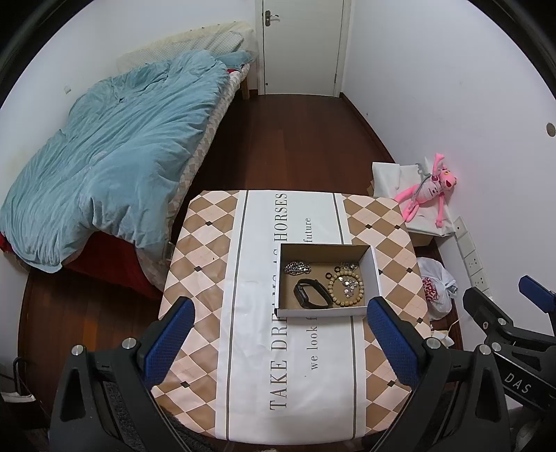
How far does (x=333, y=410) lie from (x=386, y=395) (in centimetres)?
10.5

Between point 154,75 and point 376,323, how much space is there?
6.502 feet

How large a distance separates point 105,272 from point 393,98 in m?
1.792

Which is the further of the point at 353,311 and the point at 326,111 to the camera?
the point at 326,111

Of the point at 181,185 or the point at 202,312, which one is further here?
the point at 181,185

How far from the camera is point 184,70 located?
1039 mm

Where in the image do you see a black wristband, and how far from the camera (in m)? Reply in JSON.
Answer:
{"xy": [312, 298], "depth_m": 0.390}

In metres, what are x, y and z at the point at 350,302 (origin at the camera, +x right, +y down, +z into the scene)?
(0.136, 0.126, 0.379)

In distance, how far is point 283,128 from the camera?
155.6 cm

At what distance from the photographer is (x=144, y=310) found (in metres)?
0.767

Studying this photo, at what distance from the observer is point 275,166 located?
50.53 inches

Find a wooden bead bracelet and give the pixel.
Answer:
[346, 289]

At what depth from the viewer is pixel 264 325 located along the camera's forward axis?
14.34 inches

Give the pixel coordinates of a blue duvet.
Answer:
[115, 146]

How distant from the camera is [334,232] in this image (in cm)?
47.7

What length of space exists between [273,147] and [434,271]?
1.238m

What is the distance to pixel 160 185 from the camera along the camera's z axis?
0.449 metres

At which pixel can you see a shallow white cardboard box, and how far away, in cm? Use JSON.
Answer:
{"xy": [374, 268], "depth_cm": 35.2}

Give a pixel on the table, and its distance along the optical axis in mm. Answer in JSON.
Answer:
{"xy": [209, 243], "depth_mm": 458}

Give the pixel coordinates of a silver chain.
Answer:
(297, 268)

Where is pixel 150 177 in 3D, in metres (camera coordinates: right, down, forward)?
(-0.300, -0.137, 0.418)

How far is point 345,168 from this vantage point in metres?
1.293

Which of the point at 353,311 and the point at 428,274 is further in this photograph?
the point at 428,274
